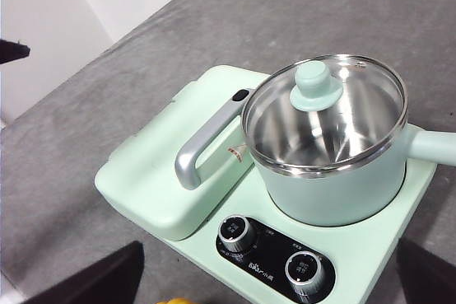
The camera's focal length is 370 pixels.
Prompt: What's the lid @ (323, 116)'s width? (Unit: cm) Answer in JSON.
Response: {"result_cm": 10.3}

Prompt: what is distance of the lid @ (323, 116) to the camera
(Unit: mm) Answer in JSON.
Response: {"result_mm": 348}

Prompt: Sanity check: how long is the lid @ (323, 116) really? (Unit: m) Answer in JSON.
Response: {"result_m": 0.153}

